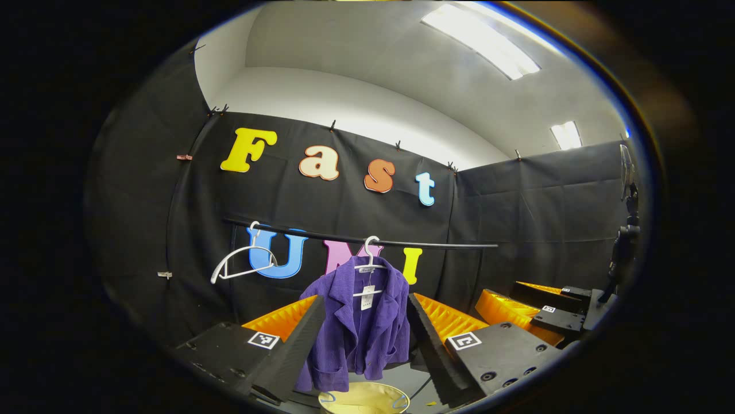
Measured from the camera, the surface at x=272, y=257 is 67 cm away.
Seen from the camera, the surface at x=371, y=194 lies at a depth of 107 cm.
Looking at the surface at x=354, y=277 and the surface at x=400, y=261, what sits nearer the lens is the surface at x=354, y=277.
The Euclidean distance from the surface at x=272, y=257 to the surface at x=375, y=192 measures 69 cm.
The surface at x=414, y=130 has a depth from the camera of 166 cm.
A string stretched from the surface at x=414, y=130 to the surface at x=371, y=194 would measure 109 cm.
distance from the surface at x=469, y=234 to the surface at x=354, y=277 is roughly 81 cm
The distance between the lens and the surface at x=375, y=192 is 108 cm.
